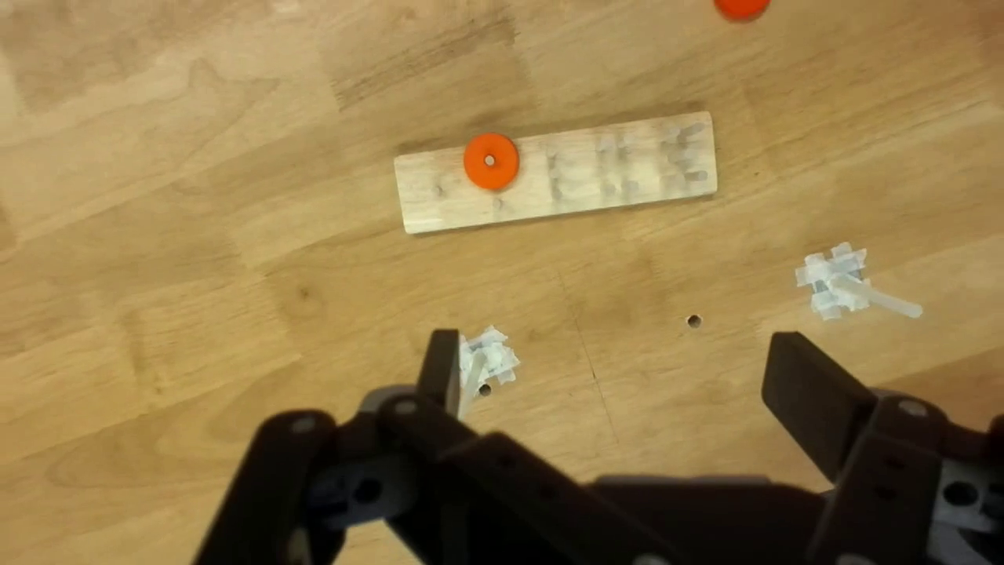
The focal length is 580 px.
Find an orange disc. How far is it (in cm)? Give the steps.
Position in the image: (489, 154)
Edge pixels: (491, 133), (491, 190)
Size in pixels = 190 − 133 = 57 px
Actual size ≈ 3.8 cm
Depth = focal length × actual size / size in pixels = 580 × 3.8 / 57 = 38.7 cm
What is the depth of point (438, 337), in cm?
15.1
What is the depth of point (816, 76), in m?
0.383
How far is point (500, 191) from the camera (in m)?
0.397
